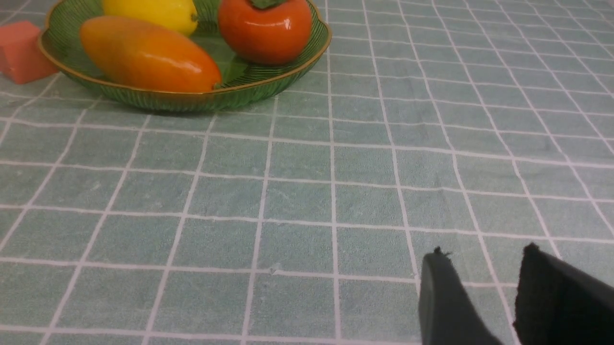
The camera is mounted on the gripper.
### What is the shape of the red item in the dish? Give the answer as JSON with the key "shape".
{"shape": "round"}

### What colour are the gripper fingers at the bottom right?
Black or dark grey

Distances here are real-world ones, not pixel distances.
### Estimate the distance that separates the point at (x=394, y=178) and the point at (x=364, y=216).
Straight line: 4.7 cm.

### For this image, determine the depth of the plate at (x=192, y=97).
32.0 cm or so.

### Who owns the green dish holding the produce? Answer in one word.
Unknown

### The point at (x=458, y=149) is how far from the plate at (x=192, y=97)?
Looks like 21.1 cm.

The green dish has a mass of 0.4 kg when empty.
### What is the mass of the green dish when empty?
The empty green dish has a mass of 0.4 kg.

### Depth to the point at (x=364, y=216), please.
It's about 29.0 cm away.

